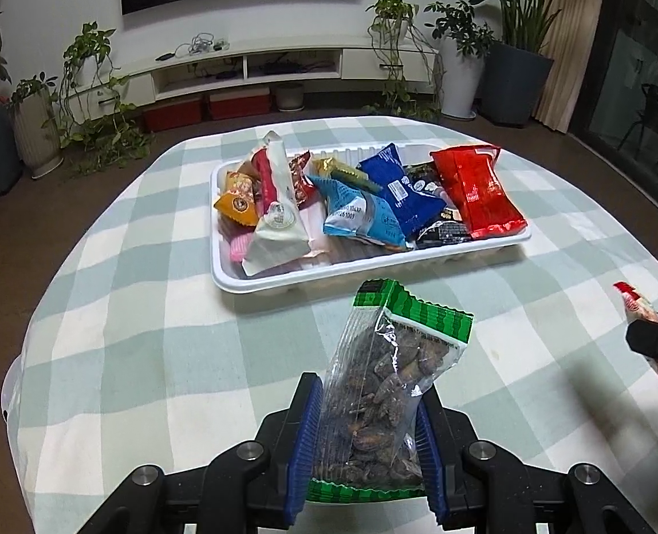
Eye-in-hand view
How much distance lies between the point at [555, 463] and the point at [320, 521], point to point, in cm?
15.2
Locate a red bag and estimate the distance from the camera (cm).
[476, 190], 32.0cm
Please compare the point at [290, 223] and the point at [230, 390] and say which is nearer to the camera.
point at [230, 390]
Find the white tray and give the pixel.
[349, 267]
